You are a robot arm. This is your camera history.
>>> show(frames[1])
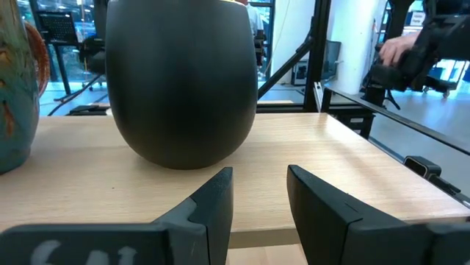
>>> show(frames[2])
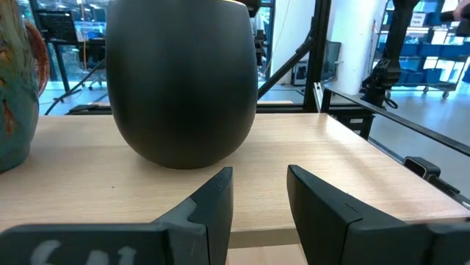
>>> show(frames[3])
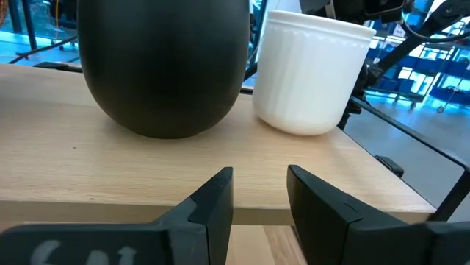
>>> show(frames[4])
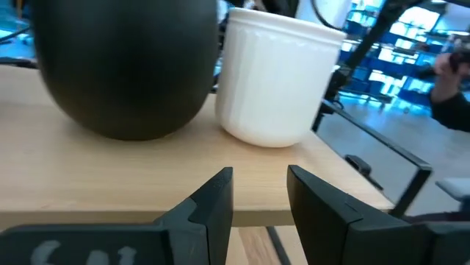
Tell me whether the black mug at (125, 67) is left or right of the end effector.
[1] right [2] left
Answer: [2] left
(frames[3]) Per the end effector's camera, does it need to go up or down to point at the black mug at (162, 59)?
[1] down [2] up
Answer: [2] up
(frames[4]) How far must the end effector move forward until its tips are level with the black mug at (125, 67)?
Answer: 3 centimetres
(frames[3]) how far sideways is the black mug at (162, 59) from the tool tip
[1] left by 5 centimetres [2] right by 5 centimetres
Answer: [1] left by 5 centimetres
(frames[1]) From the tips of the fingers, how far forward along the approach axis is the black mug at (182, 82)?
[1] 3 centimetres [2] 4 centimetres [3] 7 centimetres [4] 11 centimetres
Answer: [2] 4 centimetres
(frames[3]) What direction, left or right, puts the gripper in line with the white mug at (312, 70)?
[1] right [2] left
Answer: [1] right
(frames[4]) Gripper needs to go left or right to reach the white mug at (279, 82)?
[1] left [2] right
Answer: [2] right
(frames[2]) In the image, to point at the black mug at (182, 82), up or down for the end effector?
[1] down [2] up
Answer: [2] up
